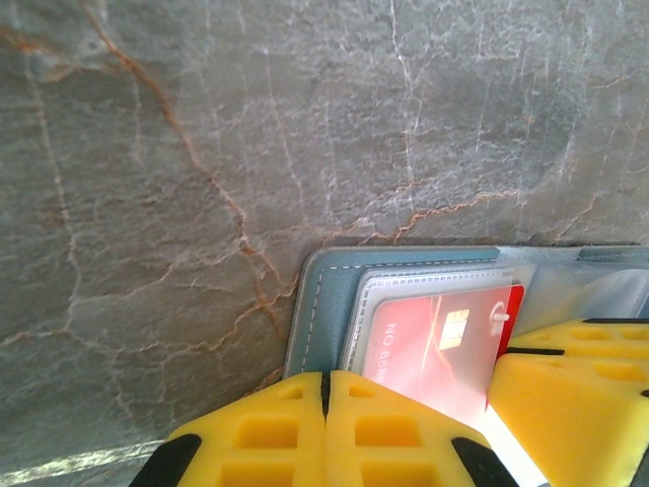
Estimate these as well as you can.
the red credit card at (436, 345) L/R of the jaws = right
fingertip approach distance the red credit card at (436, 345) = 12 millimeters
